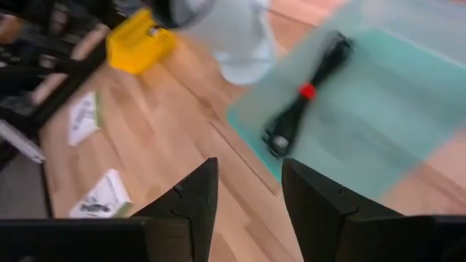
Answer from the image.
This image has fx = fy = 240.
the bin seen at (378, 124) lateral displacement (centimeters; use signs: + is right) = 16.6
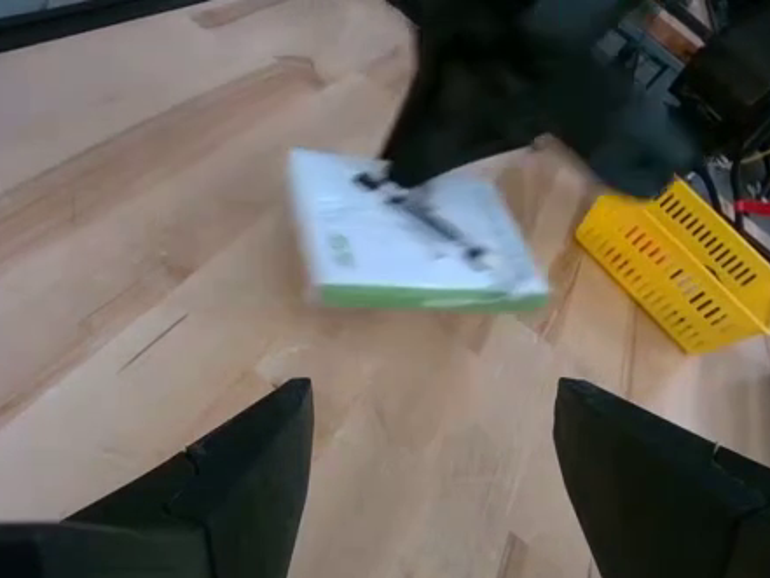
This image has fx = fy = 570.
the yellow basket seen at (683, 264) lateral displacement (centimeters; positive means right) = 18.8
